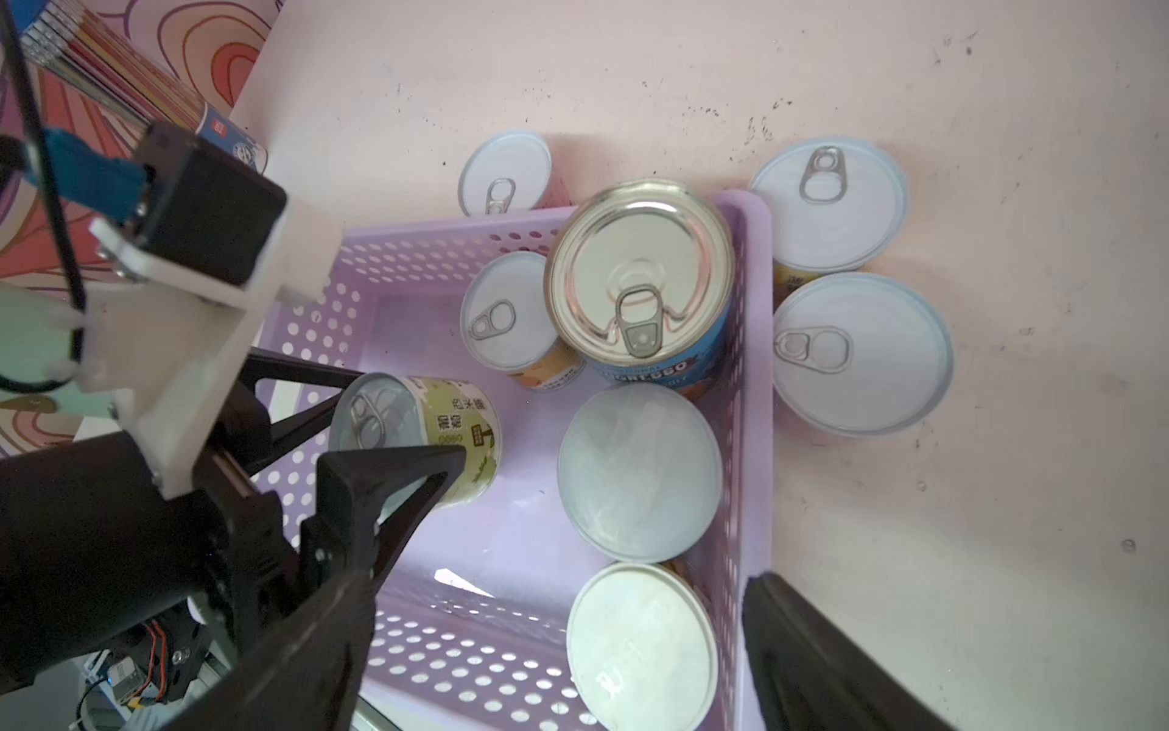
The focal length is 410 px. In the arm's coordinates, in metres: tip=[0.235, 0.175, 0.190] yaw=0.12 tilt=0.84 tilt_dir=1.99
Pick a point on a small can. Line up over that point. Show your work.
Small can: at (639, 275)
Spot straight below the gripper: (634, 557)
Offset right in the image ≈ 0.012 m
Offset up in the image ≈ 0.115 m
Image right, in the arm's axes = (cos(yaw), sin(yaw)) = (cos(0.12), sin(0.12)) = (0.993, 0.120)
Image up, in the arm's axes = (-sin(yaw), cos(yaw)) = (-0.120, 0.993)
Move = offset right · image right + offset up · image up = 0.012 · (0.993, 0.120) + 0.115 · (-0.120, 0.993) = (-0.002, 0.116) m
New position = tip + move = (0.235, 0.175) + (-0.002, 0.116) = (0.233, 0.291) m
Length of the move = √((-0.002)² + 0.116²) = 0.116 m
Lined up to begin with (within 0.02 m)? 0.116 ≥ 0.02, so no
